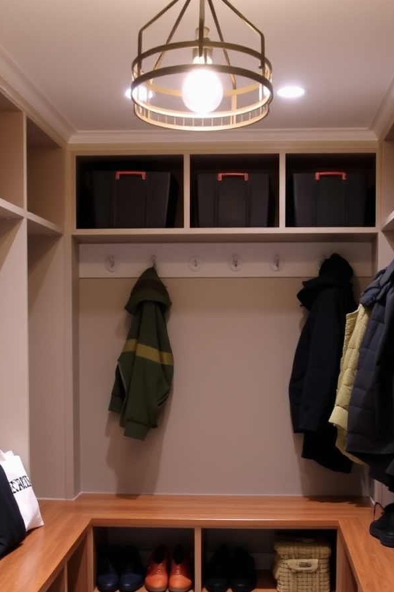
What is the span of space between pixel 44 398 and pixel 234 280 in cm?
124

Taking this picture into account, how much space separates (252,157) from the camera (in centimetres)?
411

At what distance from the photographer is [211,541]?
406 cm

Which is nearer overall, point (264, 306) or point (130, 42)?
point (130, 42)

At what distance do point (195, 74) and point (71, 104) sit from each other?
170 cm

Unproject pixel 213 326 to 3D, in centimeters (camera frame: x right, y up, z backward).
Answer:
(9, -17, -419)

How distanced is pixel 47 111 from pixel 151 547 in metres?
2.39

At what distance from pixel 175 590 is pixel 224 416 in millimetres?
1037

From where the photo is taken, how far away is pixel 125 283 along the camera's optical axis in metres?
4.22

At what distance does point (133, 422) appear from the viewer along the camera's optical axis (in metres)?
3.96

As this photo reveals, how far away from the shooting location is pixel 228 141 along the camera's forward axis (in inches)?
155

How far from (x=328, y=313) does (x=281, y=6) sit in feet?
5.89

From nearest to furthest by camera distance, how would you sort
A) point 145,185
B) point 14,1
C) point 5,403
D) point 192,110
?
point 192,110 < point 14,1 < point 5,403 < point 145,185

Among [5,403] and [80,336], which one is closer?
[5,403]

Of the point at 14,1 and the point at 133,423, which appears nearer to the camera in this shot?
the point at 14,1

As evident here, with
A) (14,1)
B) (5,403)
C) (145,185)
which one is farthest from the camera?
(145,185)

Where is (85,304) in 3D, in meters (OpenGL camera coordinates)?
(-0.64, -0.05, -4.23)

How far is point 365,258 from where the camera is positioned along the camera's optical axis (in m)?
4.12

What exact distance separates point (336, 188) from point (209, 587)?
2.13m

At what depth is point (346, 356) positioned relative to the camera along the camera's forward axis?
329 cm

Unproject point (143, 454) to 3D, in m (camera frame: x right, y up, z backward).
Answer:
(-0.31, -0.91, -4.16)

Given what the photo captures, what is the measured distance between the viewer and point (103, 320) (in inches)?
166

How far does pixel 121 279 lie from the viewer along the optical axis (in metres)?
4.22
